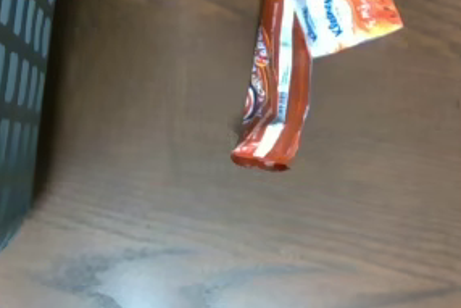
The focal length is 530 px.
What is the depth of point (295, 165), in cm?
41.0
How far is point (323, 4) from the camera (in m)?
0.359
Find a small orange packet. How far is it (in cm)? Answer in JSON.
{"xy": [279, 79], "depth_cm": 37.6}
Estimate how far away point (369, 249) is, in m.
0.414
